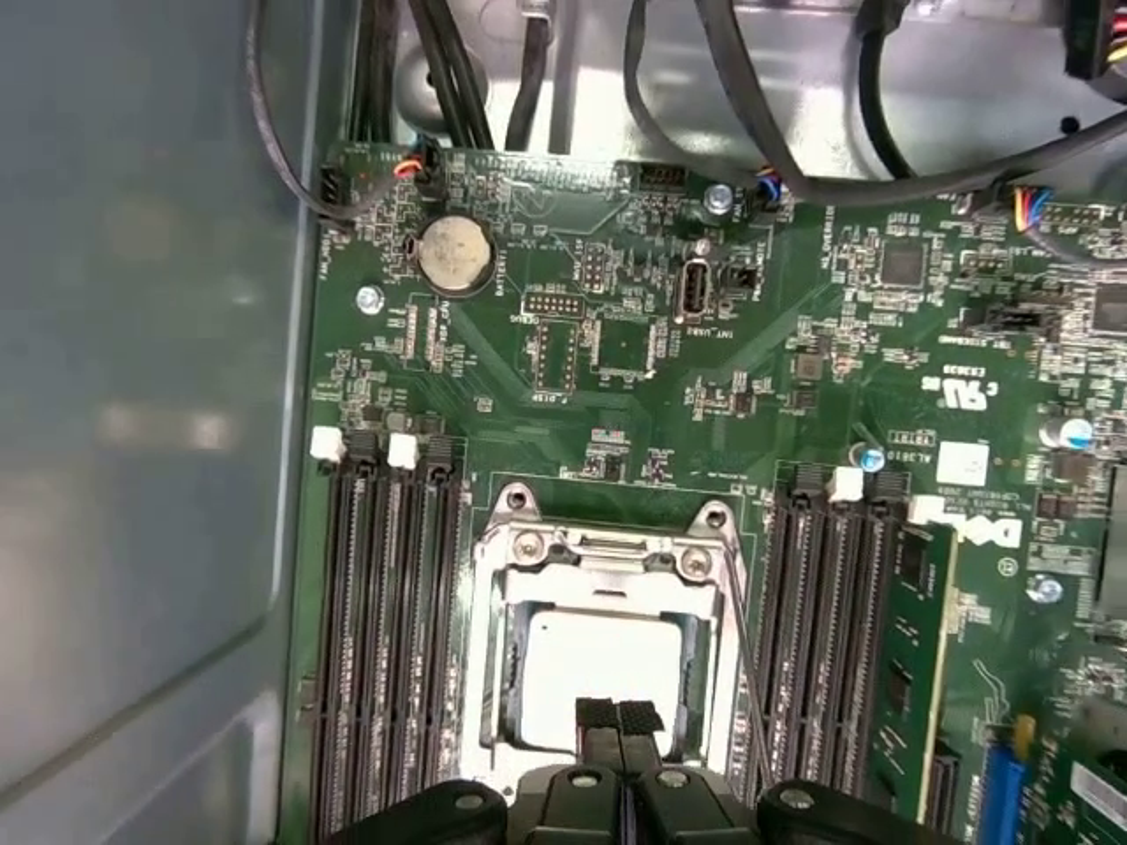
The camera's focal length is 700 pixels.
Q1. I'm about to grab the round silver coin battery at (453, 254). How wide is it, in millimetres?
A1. 20 millimetres

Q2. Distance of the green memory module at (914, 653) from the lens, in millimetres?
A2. 172 millimetres

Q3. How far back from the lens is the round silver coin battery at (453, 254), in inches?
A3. 7.4 inches

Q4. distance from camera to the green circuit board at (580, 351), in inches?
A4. 7.7 inches

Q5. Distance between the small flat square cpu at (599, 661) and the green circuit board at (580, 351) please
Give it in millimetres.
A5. 85 millimetres

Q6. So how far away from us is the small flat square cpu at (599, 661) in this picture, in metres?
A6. 0.190 metres

